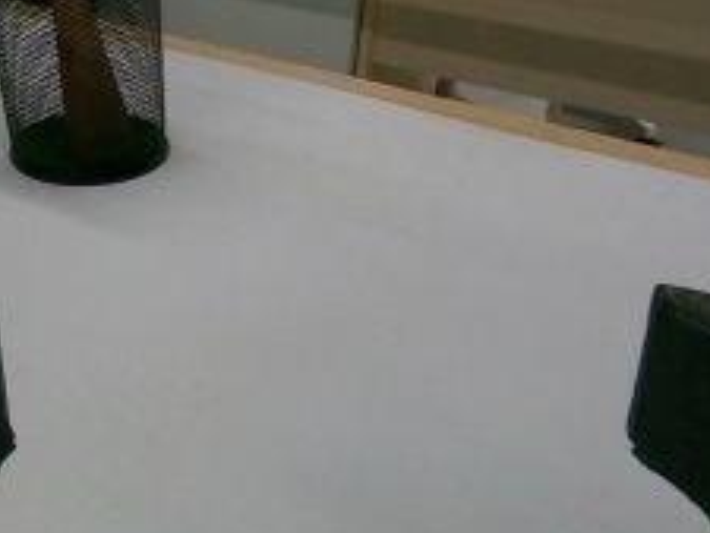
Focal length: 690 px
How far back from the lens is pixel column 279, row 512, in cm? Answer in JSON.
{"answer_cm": 18.1}

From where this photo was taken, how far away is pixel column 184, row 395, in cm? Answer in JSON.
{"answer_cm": 21.2}

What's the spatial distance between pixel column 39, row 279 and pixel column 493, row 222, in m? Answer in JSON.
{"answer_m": 0.205}

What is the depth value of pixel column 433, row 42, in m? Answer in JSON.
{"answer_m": 1.506}

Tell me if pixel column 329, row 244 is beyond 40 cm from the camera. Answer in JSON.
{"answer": false}

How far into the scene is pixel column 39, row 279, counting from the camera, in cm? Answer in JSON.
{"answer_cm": 25.4}

